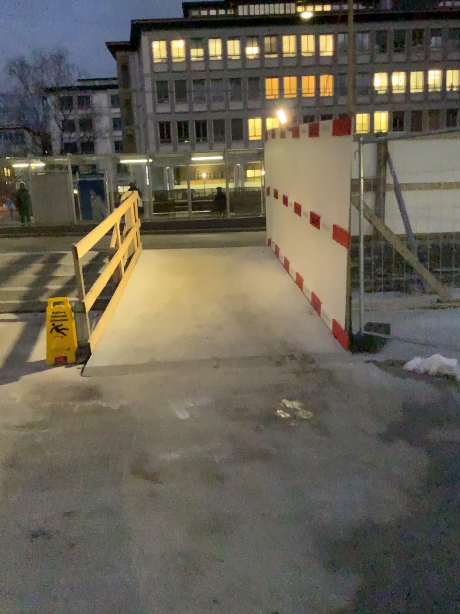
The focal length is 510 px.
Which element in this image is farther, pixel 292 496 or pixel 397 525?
pixel 292 496

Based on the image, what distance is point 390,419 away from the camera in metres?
3.33

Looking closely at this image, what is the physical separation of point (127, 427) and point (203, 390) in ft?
2.50

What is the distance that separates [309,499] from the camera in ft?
8.24

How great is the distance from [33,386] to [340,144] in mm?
3410

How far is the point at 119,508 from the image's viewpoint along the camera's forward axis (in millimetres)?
2490

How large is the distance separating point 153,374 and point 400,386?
6.59 ft

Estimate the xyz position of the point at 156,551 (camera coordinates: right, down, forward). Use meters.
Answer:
(-0.32, 1.08, 2.18)

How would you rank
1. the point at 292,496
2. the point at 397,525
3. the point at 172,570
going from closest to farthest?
the point at 172,570
the point at 397,525
the point at 292,496

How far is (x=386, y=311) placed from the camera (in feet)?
16.2

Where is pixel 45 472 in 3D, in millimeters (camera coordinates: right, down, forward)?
(-1030, 966, 2846)

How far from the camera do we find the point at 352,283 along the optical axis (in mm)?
4844

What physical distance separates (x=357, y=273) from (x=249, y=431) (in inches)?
86.1

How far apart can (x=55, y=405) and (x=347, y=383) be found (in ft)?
7.33

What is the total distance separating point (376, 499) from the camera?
2.49 meters

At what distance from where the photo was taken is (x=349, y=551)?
2.13m

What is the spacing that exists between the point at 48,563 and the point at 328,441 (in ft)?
5.52

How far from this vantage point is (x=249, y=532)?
2.28 metres

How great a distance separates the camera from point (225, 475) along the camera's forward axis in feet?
9.07

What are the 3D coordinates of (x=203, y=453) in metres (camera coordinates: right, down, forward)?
(-0.15, 0.91, 3.01)

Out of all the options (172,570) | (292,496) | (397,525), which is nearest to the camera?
(172,570)

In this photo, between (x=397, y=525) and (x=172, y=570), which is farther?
(x=397, y=525)
